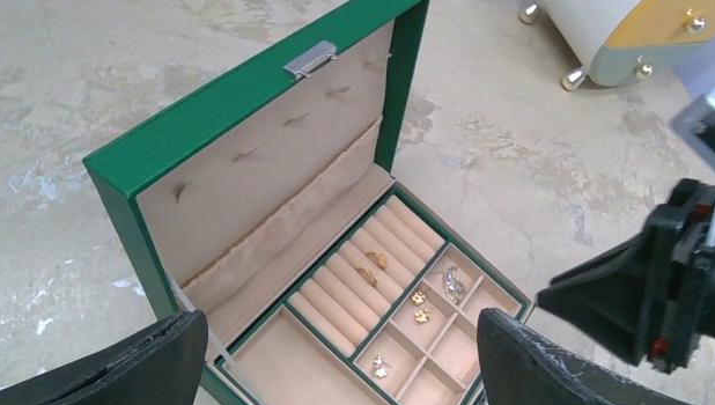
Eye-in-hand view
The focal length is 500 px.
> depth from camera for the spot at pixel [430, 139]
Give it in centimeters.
roughly 56.4 cm
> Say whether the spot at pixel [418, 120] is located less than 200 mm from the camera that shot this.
no
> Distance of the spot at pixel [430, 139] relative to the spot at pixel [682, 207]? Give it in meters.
roughly 0.312 m
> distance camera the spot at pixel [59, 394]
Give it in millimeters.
roughly 80 mm
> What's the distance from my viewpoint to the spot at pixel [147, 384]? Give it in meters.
roughly 0.104 m
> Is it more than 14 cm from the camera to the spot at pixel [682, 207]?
yes
